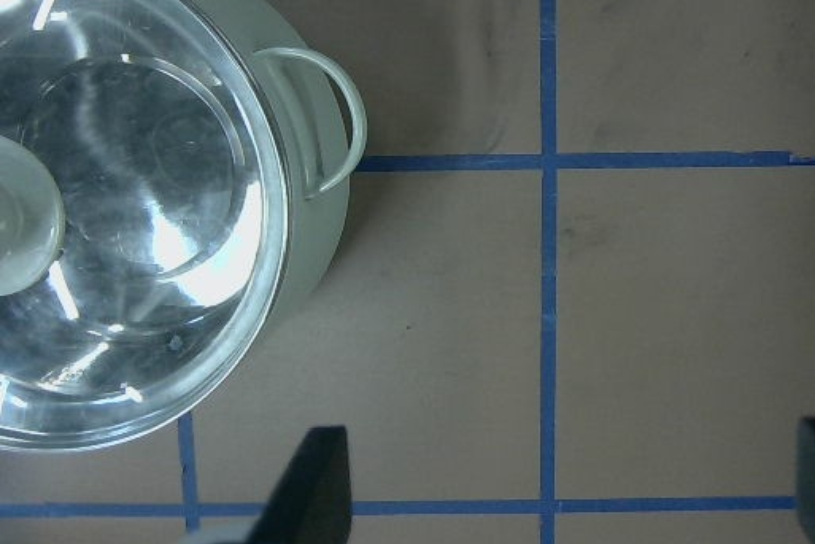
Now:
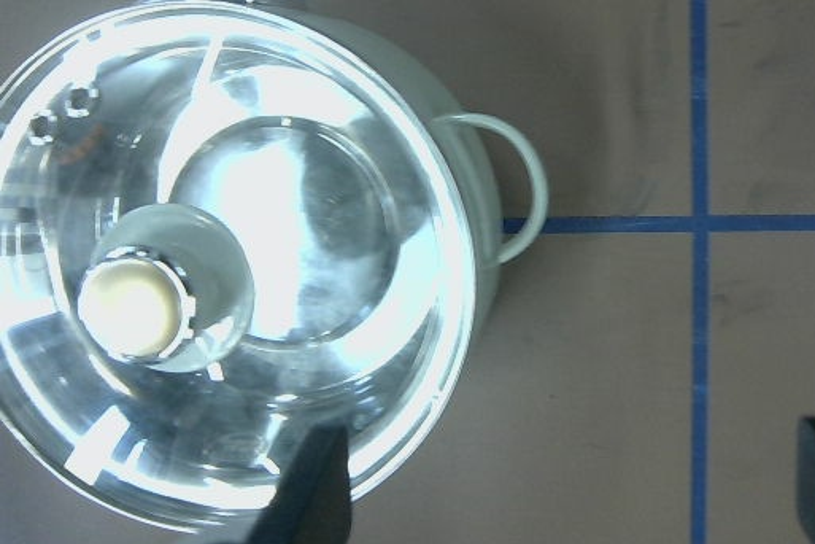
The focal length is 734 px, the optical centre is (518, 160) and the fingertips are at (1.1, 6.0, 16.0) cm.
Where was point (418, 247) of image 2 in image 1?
[257, 182]
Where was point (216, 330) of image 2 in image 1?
[23, 255]
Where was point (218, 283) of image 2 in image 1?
[24, 210]
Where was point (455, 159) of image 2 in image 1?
[273, 92]
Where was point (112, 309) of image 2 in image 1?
out of view
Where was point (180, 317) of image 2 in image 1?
out of view
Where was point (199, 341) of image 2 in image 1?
[6, 266]
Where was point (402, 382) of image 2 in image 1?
[231, 309]
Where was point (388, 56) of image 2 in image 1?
out of view
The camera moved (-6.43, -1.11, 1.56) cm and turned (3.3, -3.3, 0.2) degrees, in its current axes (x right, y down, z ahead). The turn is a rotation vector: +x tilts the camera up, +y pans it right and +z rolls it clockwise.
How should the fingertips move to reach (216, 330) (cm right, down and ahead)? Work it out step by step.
Same point in image 1: (23, 255)
Lens distortion: small
Without the rotation = (23, 255) rotated by (-3.3, 3.3, -0.2) degrees = (79, 296)
Shift in x = 79 - 216 = -137 px
Pixels from centre = 79 - 518 = -439 px
Depth = (focal length * move right - pixels from centre * move ahead) / shift = (734 * (-6.43) - (-439) * 1.56) / (-137) = (-4719.62 - (-684.84)) / (-137) = -4034.78 / (-137) = 29.5 cm
Right of the camera = (x - centre x) * depth / focal length = (216 - 518) * 29.5 / 734 = -12.1 cm
Down from the camera = (y - centre y) * depth / focal length = (330 - 160) * 29.5 / 734 = 6.8 cm
From the fingertips = (right, down, depth) - fingertips = (-12.1, 6.8, 29.5) - (1.1, 6.0, 16.0) = (-13.2, 0.8, 13.5) cm
Is that point where the fingertips would close? no
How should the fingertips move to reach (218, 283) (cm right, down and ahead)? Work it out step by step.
Same point in image 1: (24, 210)
Lens distortion: small
Without the rotation = (24, 210) rotated by (-3.3, 3.3, -0.2) degrees = (81, 252)
Shift in x = 81 - 218 = -137 px
Pixels from centre = 81 - 518 = -437 px
Depth = (focal length * move right - pixels from centre * move ahead) / shift = (734 * (-6.43) - (-437) * 1.56) / (-137) = (-4719.62 - (-681.72)) / (-137) = -4037.9 / (-137) = 29.5 cm
Right of the camera = (x - centre x) * depth / focal length = (218 - 518) * 29.5 / 734 = -12.1 cm
Down from the camera = (y - centre y) * depth / focal length = (283 - 160) * 29.5 / 734 = 4.9 cm
From the fingertips = (right, down, depth) - fingertips = (-12.1, 4.9, 29.5) - (1.1, 6.0, 16.0) = (-13.2, -1.1, 13.5) cm
Is that point where the fingertips would close? no
